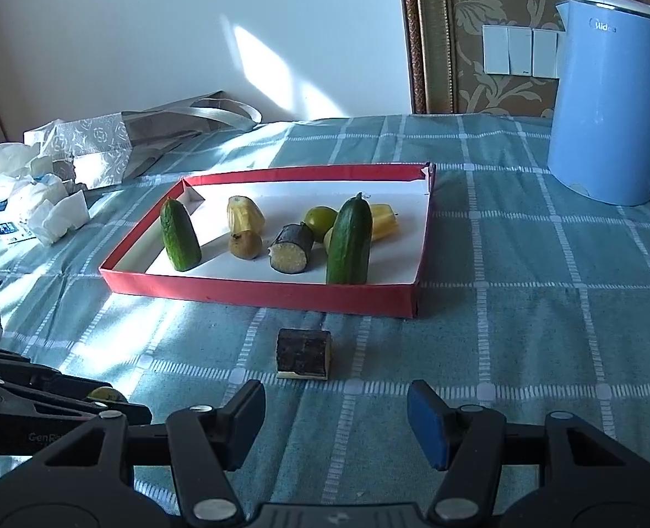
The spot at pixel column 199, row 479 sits 0.063 m from the camera.
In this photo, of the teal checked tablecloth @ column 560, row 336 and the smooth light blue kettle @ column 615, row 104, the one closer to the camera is the teal checked tablecloth.
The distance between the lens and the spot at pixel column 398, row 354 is 0.287 m.
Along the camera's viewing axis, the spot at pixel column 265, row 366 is 0.297 m out.
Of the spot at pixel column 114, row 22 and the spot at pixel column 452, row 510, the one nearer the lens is the spot at pixel column 452, row 510.
